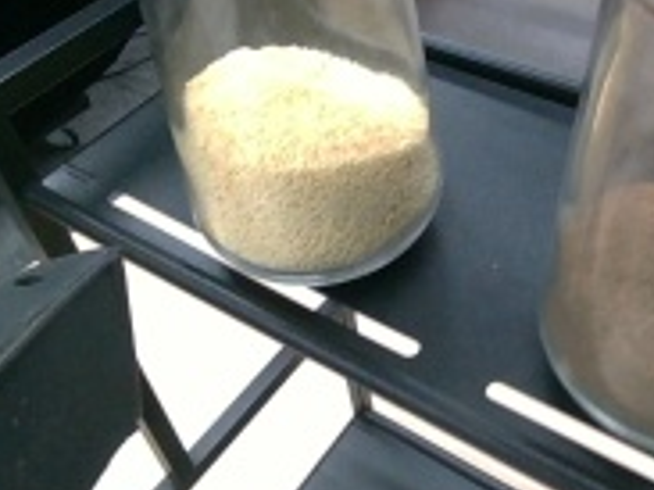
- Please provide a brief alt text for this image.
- Clear containers of granular material on a black shelf
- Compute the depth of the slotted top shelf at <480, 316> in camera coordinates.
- The z-distance from the camera to the slotted top shelf at <480, 316> is 7.8 in.
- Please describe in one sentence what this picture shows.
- Two clear containers, one holding a pale yellow granular material and the other a brownish material, stand on a black shelf with elongated slots.
